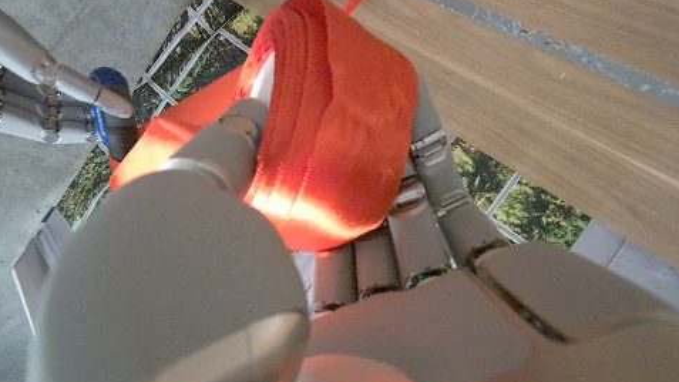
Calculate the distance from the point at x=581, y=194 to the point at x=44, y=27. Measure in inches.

42.4 inches

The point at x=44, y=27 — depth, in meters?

0.706 meters

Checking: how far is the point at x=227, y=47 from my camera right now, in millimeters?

777 millimeters

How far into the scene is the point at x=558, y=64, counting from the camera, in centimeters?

30.9 centimeters

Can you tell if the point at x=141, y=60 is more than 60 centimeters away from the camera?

yep

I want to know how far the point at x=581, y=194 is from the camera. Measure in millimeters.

451 millimeters

